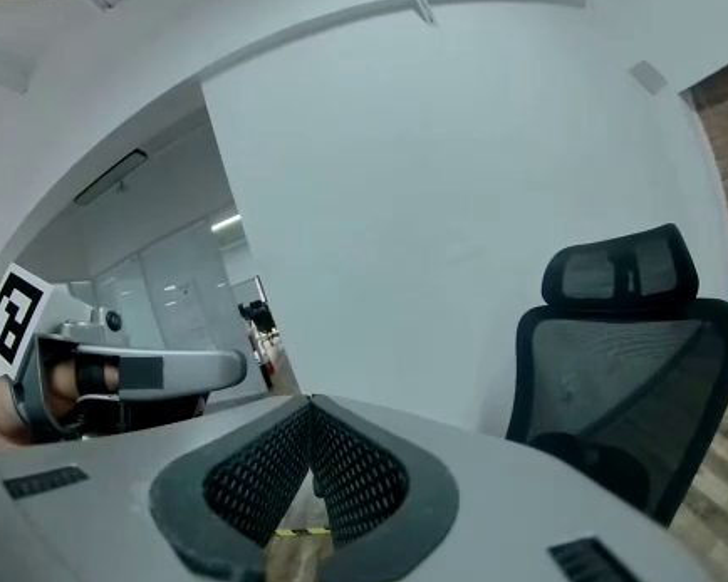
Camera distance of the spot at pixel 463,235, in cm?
Approx. 87.8 cm.
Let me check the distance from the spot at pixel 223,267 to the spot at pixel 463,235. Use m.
Approx. 2.762 m.
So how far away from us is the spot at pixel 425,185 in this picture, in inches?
Approx. 33.7 in.
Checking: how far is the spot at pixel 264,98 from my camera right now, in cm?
Approx. 79.4 cm.
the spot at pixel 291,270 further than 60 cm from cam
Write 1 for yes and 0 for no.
1
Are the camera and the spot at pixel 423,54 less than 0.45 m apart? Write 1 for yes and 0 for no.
0
